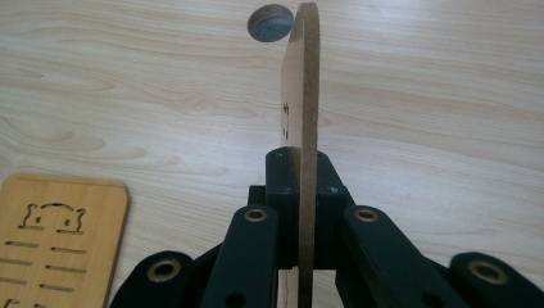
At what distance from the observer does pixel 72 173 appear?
10.75 inches

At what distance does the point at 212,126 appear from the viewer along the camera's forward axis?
0.26 m

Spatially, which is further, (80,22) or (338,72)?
(80,22)

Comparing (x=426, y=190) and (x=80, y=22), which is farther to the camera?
(x=80, y=22)

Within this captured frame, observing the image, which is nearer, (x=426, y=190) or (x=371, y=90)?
(x=426, y=190)

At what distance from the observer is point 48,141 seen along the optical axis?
290 millimetres

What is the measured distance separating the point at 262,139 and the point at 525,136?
0.21 m

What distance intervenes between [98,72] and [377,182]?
31.1 centimetres

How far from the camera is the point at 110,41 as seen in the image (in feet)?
1.04

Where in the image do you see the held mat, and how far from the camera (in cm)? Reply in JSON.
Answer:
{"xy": [304, 96], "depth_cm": 7.1}

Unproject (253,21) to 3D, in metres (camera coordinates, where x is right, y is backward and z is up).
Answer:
(-0.019, -0.301, 0.143)

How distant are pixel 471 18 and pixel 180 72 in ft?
0.93

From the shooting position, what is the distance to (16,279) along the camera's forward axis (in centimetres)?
24.0

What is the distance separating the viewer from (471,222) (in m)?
0.21

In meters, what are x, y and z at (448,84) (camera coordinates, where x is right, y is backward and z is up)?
(0.153, -0.240, 0.060)

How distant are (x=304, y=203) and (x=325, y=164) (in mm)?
35

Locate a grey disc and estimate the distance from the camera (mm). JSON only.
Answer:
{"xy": [270, 21], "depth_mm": 305}

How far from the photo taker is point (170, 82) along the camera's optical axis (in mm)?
287

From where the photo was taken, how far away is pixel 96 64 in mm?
311
